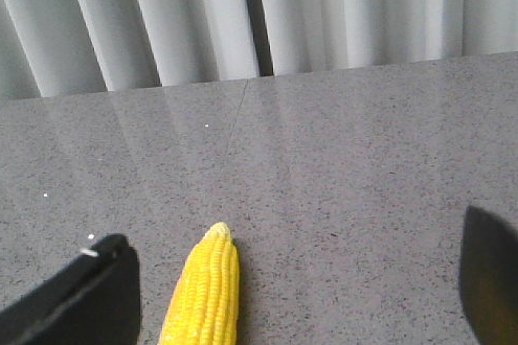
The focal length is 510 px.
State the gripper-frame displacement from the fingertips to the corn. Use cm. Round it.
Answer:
left 6 / down 17 / forward 15
